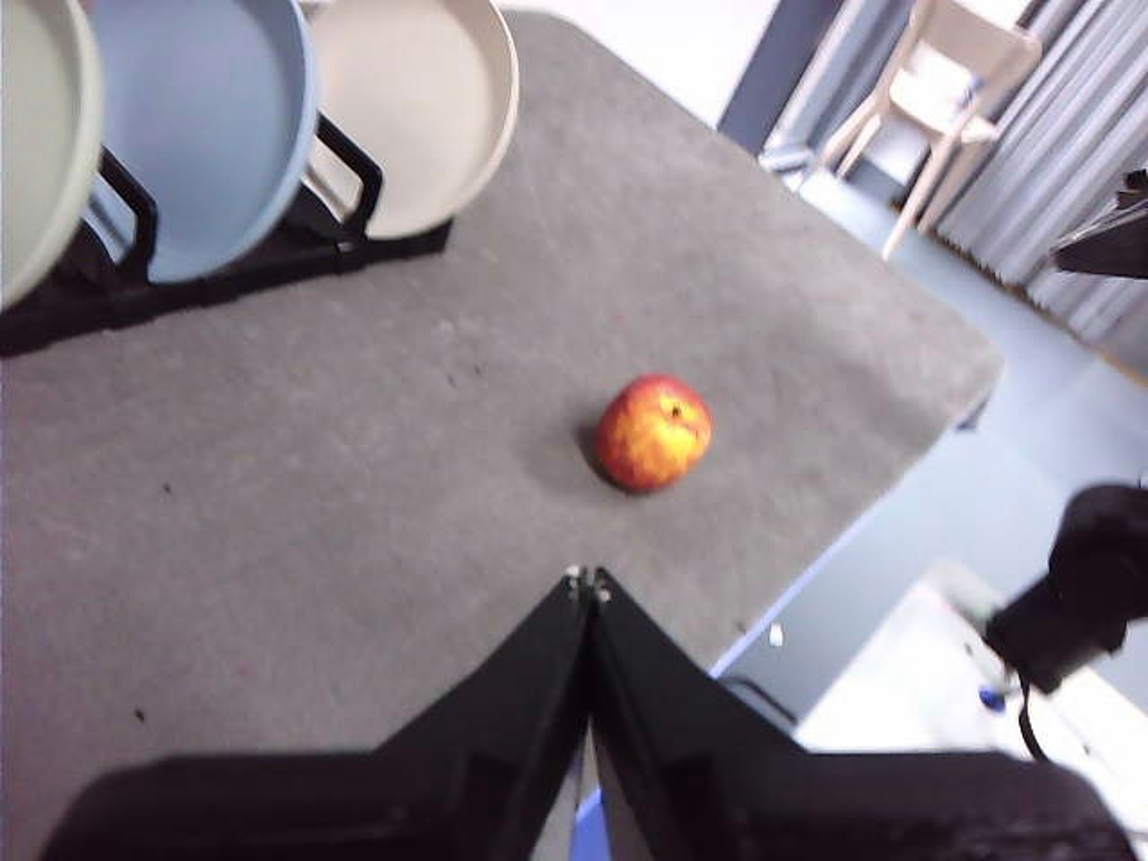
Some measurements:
How wide must the gripper open to fit around the apple @ (x=653, y=434)?
Answer:
From the image, the width of the apple @ (x=653, y=434) is estimated at 8.1 cm.
Give me the range from the camera to the green plate @ (x=34, y=137).
Answer:
The distance between the camera and the green plate @ (x=34, y=137) comes out to 40.4 cm.
Measure the straight-line distance from the green plate @ (x=34, y=137) to the apple @ (x=653, y=434).
Answer:
The estimated distance from the apple @ (x=653, y=434) to the green plate @ (x=34, y=137) is 36.4 cm.
